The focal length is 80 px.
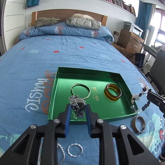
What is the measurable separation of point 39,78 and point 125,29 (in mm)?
2011

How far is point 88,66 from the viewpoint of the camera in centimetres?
41.6

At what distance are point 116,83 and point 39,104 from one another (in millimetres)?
335

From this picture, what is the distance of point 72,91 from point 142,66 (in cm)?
183.5

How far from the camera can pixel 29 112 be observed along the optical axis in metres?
0.180

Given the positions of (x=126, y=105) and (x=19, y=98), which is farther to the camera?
(x=126, y=105)

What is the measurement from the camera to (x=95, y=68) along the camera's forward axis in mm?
420

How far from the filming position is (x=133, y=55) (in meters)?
1.497

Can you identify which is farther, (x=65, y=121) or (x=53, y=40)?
(x=53, y=40)

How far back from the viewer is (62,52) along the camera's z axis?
0.505 meters

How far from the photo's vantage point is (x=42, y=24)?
80.3 centimetres

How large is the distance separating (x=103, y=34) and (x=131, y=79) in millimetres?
992

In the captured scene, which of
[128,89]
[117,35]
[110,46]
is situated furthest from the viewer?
[117,35]

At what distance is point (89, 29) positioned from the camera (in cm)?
99.8

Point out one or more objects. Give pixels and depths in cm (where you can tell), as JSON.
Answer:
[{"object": "silver bangle", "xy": [81, 90]}, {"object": "amber bangle", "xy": [112, 92]}, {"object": "green tray", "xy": [52, 99], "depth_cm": 21.2}, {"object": "silver twisted ring", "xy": [75, 150]}, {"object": "brown bangle", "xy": [138, 124]}, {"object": "chair", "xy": [162, 71]}]

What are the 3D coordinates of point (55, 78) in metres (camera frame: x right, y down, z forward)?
(-0.093, -0.013, 0.255)

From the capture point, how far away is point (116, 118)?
19.4cm

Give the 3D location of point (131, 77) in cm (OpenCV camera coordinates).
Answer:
(32.0, -3.4, 43.5)
